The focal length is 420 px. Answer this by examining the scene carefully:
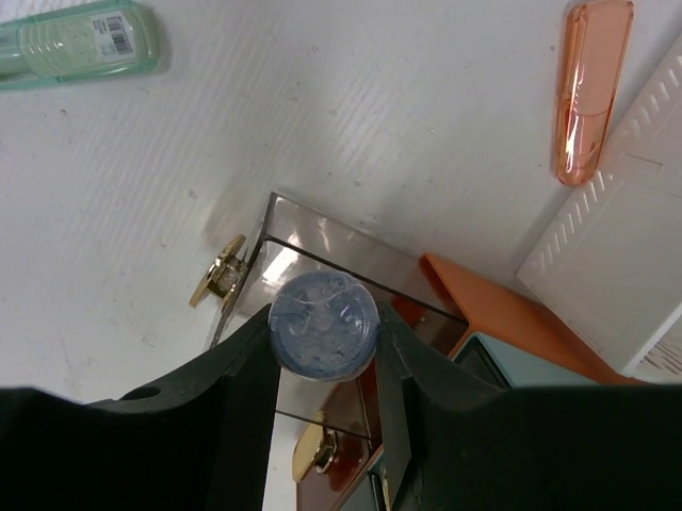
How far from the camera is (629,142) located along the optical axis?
0.679 feet

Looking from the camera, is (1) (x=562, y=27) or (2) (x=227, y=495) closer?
(2) (x=227, y=495)

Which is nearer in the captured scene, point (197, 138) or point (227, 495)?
point (227, 495)

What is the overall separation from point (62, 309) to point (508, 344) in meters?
0.227

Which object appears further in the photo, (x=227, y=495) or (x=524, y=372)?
(x=524, y=372)

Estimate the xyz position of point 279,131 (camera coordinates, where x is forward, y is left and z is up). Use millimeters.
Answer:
(200, 30, 60)

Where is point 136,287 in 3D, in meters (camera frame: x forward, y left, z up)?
(0.226, 0.111, -0.016)

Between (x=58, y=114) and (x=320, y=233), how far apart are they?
5.04 inches

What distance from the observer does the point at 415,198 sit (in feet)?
0.729

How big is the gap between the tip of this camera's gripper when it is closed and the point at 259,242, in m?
0.037

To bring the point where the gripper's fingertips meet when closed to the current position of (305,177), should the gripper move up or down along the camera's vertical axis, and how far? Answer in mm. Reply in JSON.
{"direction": "up", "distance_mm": 60}

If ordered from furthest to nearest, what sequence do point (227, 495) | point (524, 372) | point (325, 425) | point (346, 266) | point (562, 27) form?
point (325, 425), point (562, 27), point (346, 266), point (524, 372), point (227, 495)

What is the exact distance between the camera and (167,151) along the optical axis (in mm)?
198

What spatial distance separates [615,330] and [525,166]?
0.092 m

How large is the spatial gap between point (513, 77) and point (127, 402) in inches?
8.25

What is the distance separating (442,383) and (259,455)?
54 mm

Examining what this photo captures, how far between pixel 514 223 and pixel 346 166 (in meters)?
0.101

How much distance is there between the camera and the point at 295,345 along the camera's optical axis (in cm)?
11.7

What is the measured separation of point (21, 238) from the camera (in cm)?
20.7

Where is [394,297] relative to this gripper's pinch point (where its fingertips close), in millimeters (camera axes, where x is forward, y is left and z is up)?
(26, -27, 3)

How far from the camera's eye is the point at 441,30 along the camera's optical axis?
18.8 cm

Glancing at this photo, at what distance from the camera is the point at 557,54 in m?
0.199

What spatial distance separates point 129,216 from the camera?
208mm

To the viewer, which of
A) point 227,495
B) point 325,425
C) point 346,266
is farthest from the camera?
point 325,425

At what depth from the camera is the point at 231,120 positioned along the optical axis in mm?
195

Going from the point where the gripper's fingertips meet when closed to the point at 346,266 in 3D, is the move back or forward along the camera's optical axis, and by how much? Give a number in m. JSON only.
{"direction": "forward", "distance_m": 0.023}

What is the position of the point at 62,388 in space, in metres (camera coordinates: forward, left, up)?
(0.248, 0.167, -0.077)
